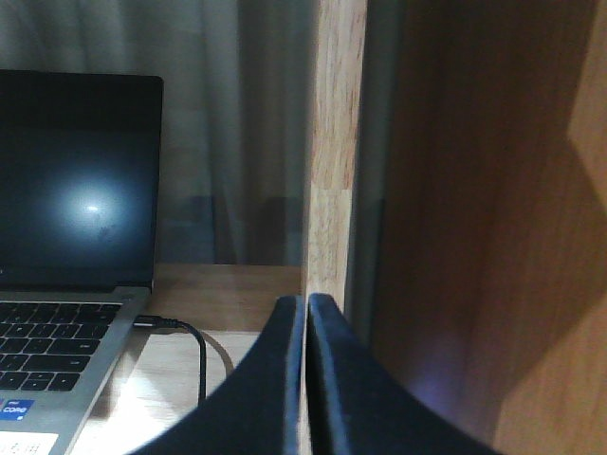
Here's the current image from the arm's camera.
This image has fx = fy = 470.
distance camera to point column 157, row 402	354 mm
the dark side panel near column 493, row 218 distance from viewpoint	393 mm
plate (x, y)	No plate in view
depth at point column 393, row 65	621 mm
